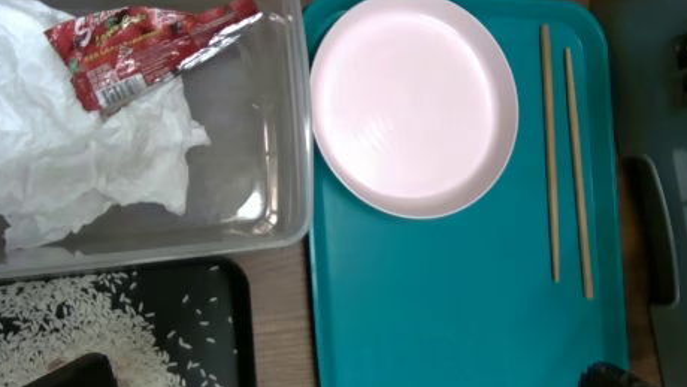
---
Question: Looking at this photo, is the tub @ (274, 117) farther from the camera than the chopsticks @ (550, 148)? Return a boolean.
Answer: False

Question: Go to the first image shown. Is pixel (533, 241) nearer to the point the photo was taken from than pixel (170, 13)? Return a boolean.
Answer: False

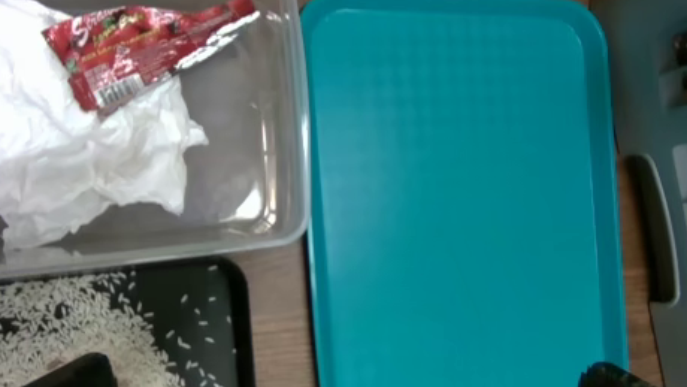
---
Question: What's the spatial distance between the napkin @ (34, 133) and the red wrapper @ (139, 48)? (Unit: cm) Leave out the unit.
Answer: 8.8

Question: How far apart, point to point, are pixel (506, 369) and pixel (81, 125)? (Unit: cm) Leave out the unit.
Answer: 40.4

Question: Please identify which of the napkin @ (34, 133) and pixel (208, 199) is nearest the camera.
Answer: napkin @ (34, 133)

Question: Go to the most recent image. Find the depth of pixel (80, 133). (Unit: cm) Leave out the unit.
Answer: 32.9

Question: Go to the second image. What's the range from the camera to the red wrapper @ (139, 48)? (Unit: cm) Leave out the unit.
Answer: 33.0

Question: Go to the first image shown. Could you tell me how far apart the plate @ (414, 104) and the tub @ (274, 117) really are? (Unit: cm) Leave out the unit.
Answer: 12.2

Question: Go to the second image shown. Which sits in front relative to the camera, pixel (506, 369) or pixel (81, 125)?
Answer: pixel (81, 125)

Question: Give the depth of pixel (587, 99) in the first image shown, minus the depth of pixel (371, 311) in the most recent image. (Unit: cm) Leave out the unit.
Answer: 7.4

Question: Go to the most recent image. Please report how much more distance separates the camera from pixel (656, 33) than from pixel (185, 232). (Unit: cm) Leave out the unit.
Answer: 6.7

